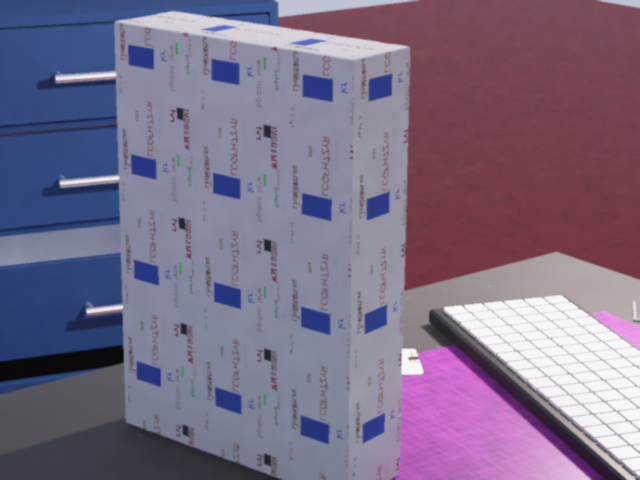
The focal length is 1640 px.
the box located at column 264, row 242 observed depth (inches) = 42.5
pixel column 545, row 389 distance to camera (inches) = 48.7
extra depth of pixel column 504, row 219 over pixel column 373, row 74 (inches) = 112.2
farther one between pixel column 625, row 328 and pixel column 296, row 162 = pixel column 625, row 328
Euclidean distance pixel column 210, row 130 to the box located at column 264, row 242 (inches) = 3.3
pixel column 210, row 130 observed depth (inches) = 42.8
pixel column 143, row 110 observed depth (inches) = 44.2
